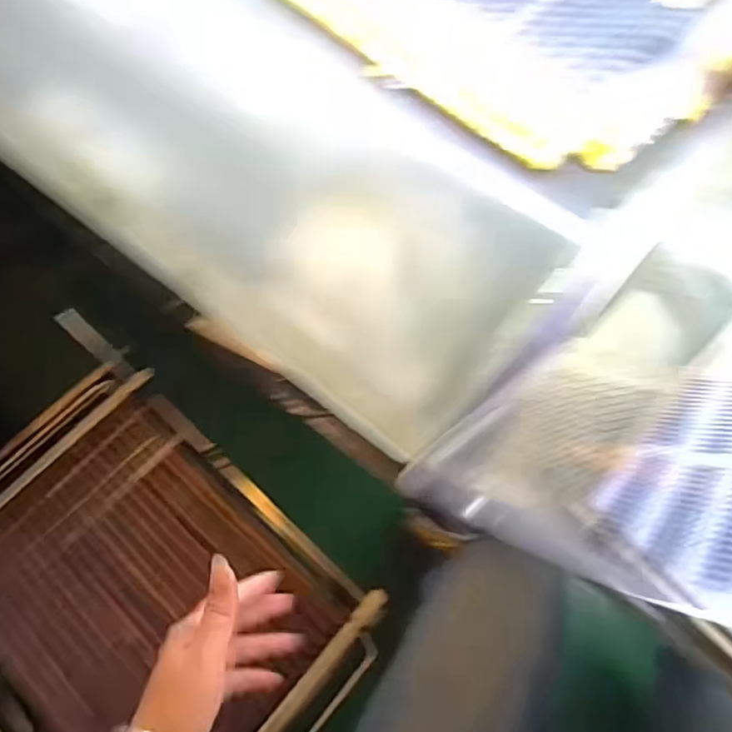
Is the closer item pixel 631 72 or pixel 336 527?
pixel 631 72

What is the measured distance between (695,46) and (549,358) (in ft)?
1.17

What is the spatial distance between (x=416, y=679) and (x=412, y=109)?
1.671 ft

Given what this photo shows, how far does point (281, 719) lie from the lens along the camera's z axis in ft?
2.09

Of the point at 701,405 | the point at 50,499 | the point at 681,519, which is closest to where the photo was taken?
the point at 681,519

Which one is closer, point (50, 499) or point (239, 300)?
point (239, 300)

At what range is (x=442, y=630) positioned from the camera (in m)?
0.51

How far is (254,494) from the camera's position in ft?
2.57

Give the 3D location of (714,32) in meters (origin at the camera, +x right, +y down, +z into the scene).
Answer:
(0.318, -0.306, 0.596)

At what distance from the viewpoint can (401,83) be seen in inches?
24.37

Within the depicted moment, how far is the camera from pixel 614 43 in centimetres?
61.3

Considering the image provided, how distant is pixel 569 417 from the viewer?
397mm

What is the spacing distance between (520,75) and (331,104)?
183 millimetres

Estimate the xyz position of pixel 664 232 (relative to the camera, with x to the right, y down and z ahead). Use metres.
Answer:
(0.246, -0.111, 0.537)

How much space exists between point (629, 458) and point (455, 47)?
0.46 m

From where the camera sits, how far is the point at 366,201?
1.918ft

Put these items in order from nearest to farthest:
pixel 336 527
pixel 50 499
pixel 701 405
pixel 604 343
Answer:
pixel 701 405 → pixel 604 343 → pixel 50 499 → pixel 336 527

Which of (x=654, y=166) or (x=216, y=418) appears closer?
(x=654, y=166)

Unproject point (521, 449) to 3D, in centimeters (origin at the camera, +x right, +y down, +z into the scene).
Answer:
(8.9, 4.8, 37.1)

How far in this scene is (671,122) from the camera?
0.58 meters

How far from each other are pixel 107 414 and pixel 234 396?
24.2 centimetres

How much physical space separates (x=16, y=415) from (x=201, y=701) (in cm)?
115.4

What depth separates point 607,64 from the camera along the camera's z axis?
605 millimetres
